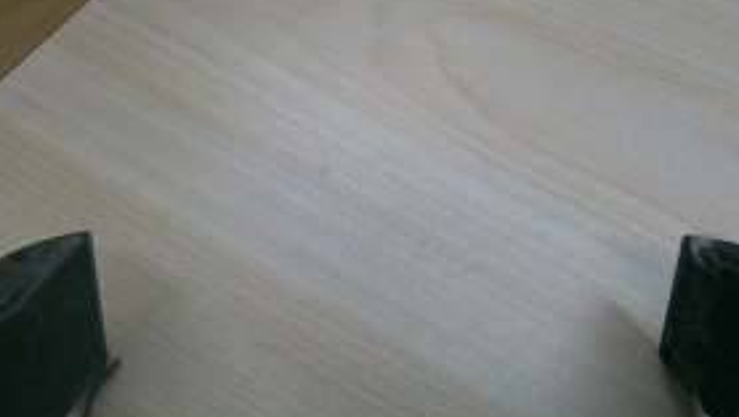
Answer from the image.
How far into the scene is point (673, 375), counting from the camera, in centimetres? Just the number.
9.7
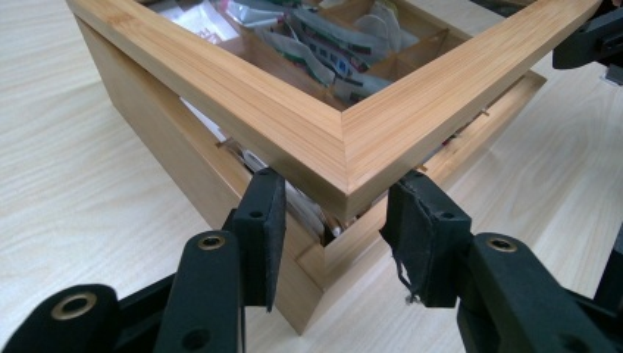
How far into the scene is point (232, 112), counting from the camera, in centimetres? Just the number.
9.7
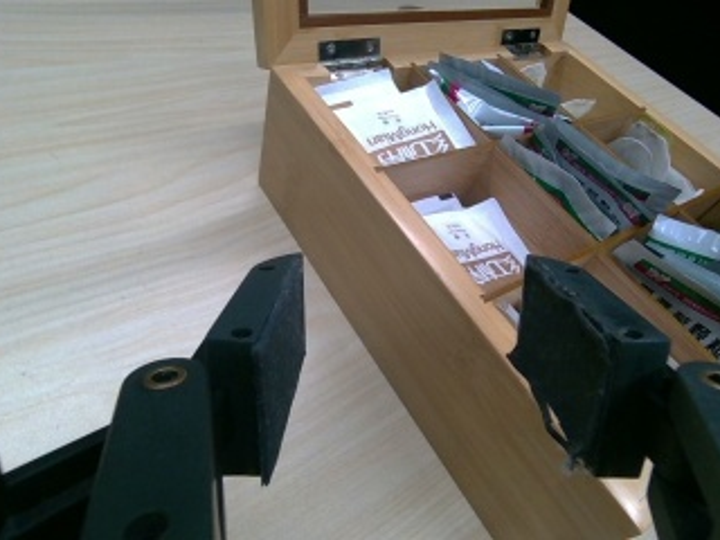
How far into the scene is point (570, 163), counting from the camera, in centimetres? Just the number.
24.0
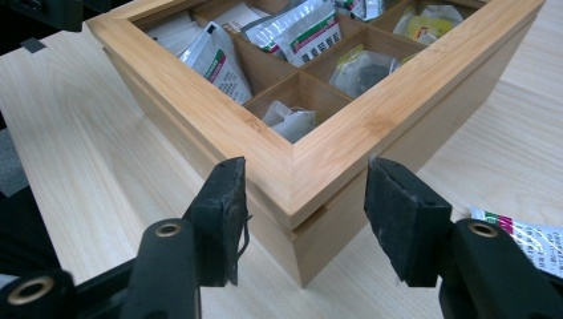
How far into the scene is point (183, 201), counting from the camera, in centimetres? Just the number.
22.2
